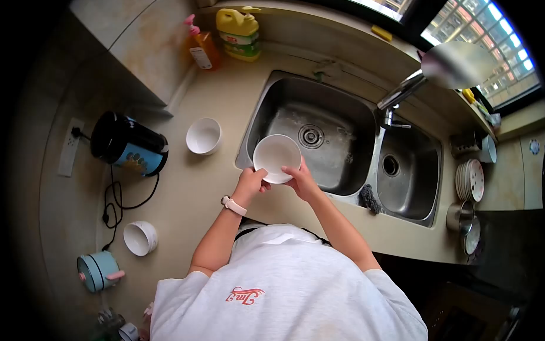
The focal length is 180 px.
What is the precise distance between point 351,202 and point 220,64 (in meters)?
0.679

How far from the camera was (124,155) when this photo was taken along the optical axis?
14.29 inches

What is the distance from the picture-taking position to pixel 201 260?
31.3cm

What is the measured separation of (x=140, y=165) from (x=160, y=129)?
240 mm

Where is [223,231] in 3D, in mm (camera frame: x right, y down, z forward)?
(-101, 125, 349)

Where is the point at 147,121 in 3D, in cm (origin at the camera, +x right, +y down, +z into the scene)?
(-54.8, -22.3, 63.4)

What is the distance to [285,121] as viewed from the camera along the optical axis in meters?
0.753

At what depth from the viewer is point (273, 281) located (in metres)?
0.199

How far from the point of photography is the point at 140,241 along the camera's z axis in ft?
1.399

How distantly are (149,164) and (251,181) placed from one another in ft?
1.179

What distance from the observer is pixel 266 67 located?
1.942ft

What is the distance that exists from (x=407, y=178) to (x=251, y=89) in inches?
31.80

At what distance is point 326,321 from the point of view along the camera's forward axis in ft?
0.486

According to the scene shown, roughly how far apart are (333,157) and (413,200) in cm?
48.1

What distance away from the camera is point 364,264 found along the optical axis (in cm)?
31.3

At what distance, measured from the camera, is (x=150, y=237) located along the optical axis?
444 mm

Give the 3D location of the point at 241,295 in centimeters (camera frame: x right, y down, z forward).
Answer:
(-3.9, 14.9, 17.7)

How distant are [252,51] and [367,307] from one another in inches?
28.75
